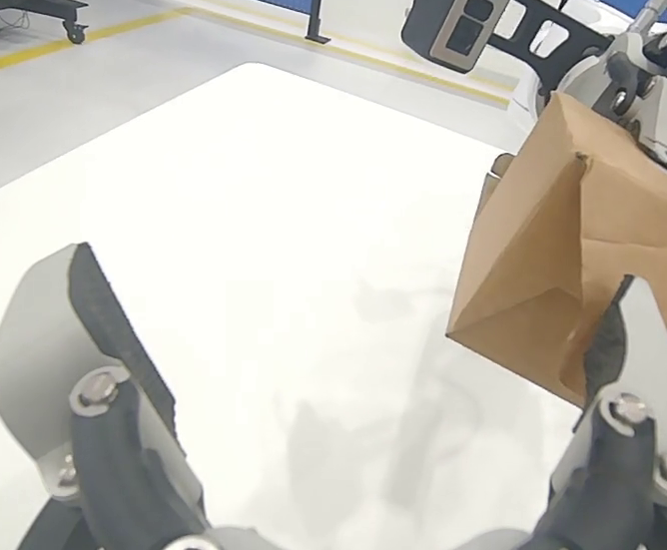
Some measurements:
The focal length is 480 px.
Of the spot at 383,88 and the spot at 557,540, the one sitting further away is the spot at 383,88.
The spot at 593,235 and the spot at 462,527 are 21 cm apart.
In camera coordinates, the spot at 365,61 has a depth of 298 cm.
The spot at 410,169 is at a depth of 59 cm.
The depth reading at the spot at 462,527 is 27 cm.
